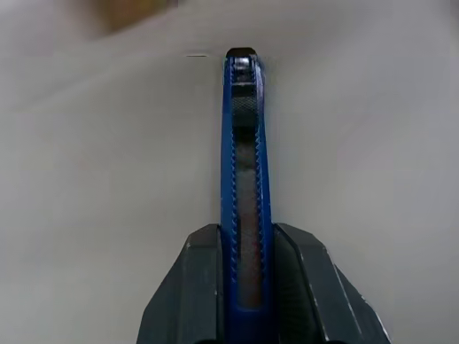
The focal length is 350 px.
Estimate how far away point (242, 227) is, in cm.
9.5
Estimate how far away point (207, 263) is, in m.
0.072
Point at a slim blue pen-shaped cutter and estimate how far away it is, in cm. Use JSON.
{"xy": [252, 336], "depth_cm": 8.2}
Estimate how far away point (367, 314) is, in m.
0.063
